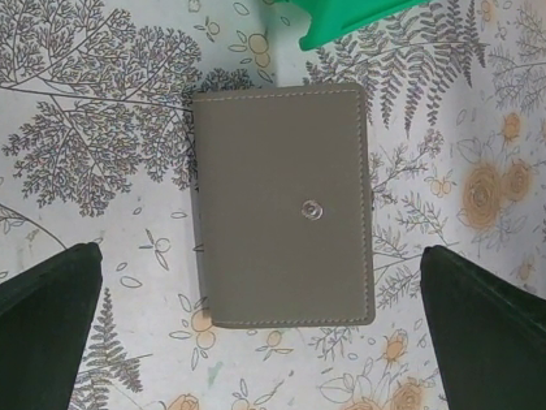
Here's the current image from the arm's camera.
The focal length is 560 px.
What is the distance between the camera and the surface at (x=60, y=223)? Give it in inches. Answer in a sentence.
The camera's distance to the surface at (x=60, y=223) comes out to 8.7 in.
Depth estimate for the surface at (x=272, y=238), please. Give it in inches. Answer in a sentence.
The surface at (x=272, y=238) has a depth from the camera of 9.5 in.
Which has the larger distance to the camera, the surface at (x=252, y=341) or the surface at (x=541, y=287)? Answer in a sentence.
Depth comparison of the surface at (x=252, y=341) and the surface at (x=541, y=287): the farther is the surface at (x=541, y=287).
